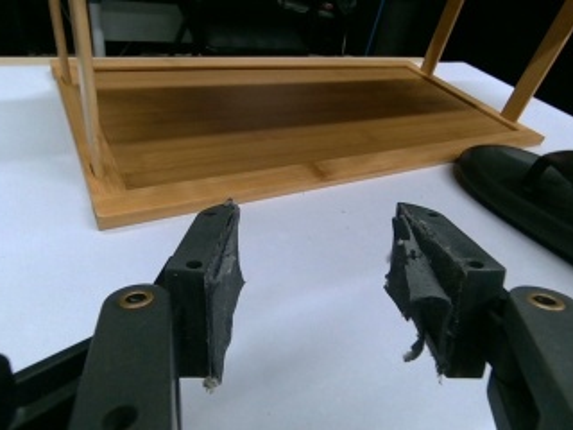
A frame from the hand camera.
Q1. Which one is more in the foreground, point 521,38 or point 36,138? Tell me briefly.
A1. Between point 521,38 and point 36,138, the one that comes first in depth is point 36,138.

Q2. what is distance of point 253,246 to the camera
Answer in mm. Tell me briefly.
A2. The range from the camera to point 253,246 is 231 millimetres.

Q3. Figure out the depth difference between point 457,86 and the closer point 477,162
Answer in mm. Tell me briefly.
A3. The depth of point 457,86 exceeds that of point 477,162 by 223 millimetres.

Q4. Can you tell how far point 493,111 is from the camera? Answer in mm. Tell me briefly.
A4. The range from the camera to point 493,111 is 467 millimetres.

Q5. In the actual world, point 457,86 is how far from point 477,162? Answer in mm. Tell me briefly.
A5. Straight-line distance, point 457,86 to point 477,162: 274 millimetres.

